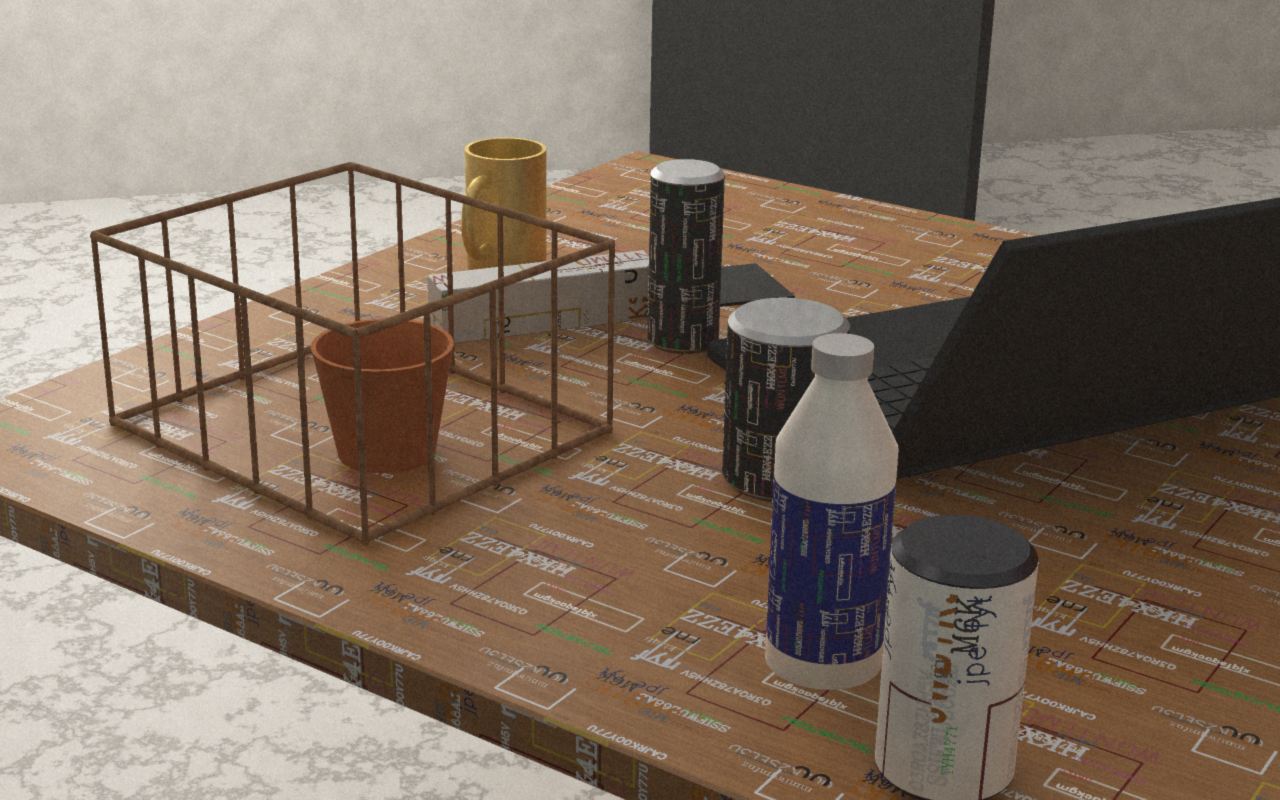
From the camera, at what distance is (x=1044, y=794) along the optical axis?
2.925 feet

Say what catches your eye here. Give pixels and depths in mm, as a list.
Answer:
- bottle (832, 525): 935 mm
- cup (383, 393): 1163 mm

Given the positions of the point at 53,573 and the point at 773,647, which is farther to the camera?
the point at 53,573

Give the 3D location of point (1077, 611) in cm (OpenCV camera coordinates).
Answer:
(24.2, 11.7, 105.1)

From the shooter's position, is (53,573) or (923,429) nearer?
(923,429)

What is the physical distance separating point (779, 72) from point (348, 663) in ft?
9.427

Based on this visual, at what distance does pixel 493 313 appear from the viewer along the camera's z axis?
1.136 m

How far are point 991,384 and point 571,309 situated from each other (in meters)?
0.385

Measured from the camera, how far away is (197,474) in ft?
3.904

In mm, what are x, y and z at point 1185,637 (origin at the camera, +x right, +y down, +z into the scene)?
(295, 128, 1027)

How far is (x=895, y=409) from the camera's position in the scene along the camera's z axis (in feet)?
4.171

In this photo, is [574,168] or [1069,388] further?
[574,168]

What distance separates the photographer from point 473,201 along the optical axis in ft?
4.188

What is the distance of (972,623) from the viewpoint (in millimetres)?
839

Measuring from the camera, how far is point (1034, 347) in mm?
1131

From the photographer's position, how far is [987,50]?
3522 millimetres

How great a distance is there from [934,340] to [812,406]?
1.568 feet

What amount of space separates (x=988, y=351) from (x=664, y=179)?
1.047ft
